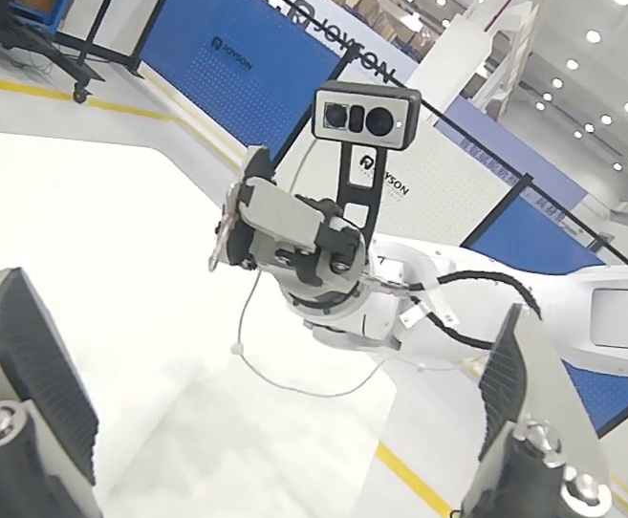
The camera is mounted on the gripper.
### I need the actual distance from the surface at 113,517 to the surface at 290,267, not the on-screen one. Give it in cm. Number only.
21.0

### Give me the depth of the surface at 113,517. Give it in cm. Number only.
28.4

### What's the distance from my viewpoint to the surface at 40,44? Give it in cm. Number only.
237.2

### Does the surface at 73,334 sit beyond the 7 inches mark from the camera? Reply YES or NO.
YES.

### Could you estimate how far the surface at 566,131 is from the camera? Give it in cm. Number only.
621.7

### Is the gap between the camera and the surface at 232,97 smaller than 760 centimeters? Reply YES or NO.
YES.

